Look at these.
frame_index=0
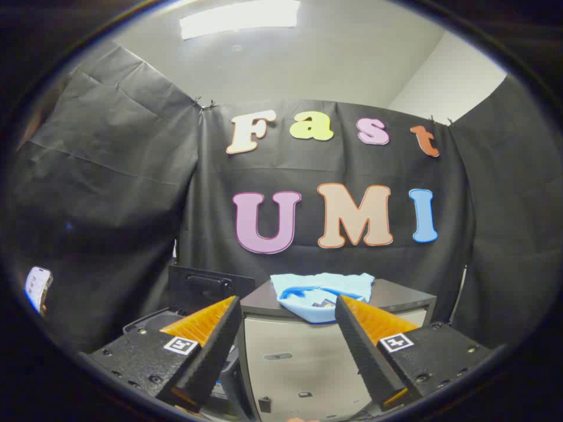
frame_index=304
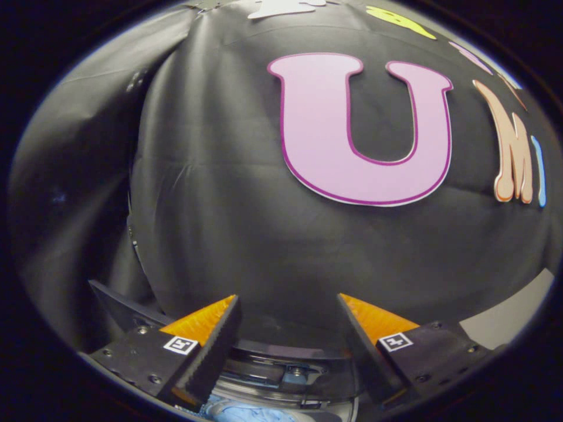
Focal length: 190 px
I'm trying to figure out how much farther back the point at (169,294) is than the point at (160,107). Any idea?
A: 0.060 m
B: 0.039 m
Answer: A
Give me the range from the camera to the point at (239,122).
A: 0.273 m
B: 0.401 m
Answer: A
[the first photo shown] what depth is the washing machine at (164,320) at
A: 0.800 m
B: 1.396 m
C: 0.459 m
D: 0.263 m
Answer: C
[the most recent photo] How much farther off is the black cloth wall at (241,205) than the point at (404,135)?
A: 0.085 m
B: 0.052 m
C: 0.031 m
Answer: A
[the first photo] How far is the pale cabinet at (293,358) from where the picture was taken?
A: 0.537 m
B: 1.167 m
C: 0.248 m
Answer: C
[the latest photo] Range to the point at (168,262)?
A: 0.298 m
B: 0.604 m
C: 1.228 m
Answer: A
